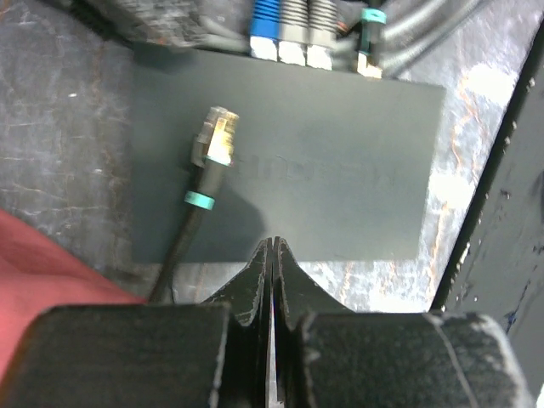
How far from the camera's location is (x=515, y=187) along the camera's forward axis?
237 mm

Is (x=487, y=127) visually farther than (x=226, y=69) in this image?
Yes

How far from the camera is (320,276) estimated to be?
0.697 feet

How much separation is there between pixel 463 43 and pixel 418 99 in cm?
7.9

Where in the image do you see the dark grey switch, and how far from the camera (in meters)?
(340,162), 0.175 meters

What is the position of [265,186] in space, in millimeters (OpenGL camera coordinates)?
(-5, 9, -168)

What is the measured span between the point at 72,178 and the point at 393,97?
6.84 inches

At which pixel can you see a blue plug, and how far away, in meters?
(265, 35), 0.161 meters

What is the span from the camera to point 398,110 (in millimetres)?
178

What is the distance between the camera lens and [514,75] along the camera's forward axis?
23.0cm

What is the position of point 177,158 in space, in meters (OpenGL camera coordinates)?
(-0.046, 0.022, -0.156)

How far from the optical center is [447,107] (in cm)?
22.1

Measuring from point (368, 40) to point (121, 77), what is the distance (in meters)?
0.130

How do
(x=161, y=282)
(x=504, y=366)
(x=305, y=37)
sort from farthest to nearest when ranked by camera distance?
(x=305, y=37)
(x=161, y=282)
(x=504, y=366)

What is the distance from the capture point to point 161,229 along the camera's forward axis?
0.159 m

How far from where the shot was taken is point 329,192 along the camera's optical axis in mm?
177

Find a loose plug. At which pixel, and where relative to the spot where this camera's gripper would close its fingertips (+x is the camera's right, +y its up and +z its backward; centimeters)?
[217,137], offset (-2.4, 4.9, 0.2)

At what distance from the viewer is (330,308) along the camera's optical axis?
7.9 centimetres

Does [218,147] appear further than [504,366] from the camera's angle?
Yes

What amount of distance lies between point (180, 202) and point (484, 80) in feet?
0.707
